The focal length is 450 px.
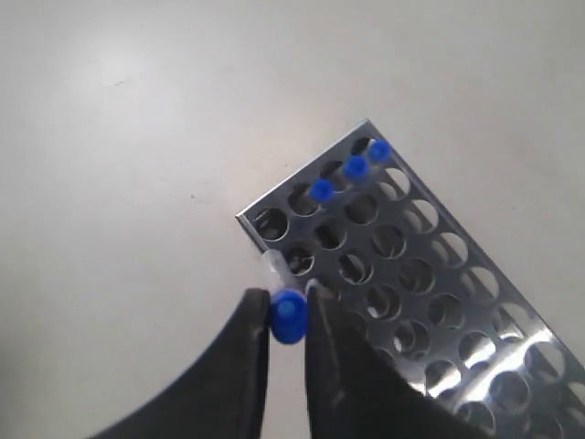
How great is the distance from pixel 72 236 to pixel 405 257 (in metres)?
0.265

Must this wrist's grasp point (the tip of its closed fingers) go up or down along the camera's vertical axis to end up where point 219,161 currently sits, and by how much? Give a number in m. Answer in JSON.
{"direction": "up", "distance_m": 0.065}

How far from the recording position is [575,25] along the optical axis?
39.6 cm

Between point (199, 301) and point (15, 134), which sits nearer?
point (199, 301)

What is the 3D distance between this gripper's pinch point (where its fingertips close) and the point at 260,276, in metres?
0.239

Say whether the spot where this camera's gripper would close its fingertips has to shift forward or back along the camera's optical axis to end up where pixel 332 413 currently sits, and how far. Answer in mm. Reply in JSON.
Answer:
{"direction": "back", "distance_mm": 47}

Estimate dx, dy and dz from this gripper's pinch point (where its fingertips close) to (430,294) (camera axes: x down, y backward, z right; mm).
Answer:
(24, -147, 83)

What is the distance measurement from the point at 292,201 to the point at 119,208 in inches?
6.64

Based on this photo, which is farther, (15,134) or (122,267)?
(15,134)

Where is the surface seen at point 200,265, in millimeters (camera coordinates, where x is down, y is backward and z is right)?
(52, -359, -72)

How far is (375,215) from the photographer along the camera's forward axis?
281mm

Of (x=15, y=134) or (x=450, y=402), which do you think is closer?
(x=450, y=402)

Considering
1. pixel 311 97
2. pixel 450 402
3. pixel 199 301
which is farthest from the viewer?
pixel 311 97

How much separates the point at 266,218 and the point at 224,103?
5.95 inches

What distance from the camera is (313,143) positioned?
0.380 m

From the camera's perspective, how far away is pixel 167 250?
36.3 cm

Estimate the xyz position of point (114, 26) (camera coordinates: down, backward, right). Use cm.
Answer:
(-16.0, -41.5, -16.1)

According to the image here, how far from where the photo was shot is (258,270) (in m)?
0.357

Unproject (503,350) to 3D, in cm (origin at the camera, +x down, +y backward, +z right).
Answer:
(8.5, -25.9, 12.1)

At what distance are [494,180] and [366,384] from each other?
1.097 feet

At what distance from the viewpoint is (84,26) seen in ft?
1.364

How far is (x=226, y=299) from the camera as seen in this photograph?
353 millimetres

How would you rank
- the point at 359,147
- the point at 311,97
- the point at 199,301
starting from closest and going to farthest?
the point at 359,147
the point at 199,301
the point at 311,97

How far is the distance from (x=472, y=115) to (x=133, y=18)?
0.313 m

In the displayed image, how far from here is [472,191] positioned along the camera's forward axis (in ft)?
1.204

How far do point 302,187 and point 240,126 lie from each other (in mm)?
126

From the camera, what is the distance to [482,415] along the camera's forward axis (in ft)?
0.828
